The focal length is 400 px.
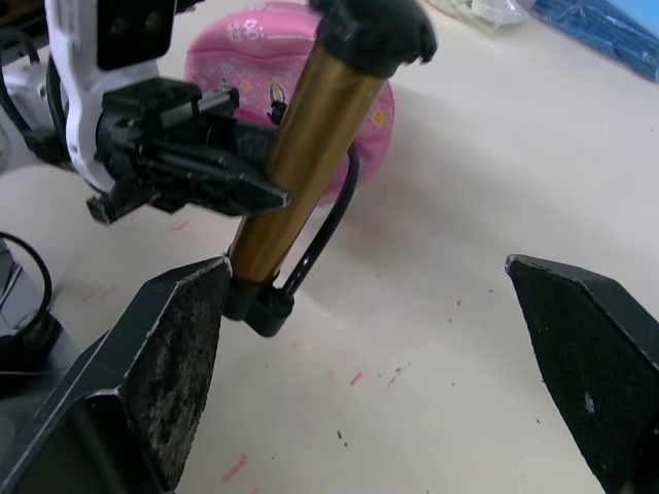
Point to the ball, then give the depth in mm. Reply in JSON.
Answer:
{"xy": [257, 40], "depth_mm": 302}

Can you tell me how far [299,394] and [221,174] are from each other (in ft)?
0.617

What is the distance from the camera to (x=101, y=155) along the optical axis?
19.5cm

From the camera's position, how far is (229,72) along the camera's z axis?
32.5cm

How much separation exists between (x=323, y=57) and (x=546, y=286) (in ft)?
0.339

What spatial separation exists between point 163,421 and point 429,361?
25.5 centimetres

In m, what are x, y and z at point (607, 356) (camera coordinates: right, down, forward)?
(0.046, 0.019, 0.066)

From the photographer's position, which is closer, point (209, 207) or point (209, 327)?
point (209, 327)

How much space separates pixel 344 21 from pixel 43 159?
182 millimetres

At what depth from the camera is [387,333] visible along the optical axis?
0.308 m

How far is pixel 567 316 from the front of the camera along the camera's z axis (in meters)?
0.078

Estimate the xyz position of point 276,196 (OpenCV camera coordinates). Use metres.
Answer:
(-0.022, -0.020, 0.163)

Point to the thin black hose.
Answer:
(324, 230)

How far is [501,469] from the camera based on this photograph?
0.251m

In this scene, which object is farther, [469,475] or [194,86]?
[469,475]

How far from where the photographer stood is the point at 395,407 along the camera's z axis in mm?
279

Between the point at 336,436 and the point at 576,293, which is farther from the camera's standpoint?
the point at 336,436

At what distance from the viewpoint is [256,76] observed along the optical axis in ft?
1.045

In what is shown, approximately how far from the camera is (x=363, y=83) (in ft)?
0.462
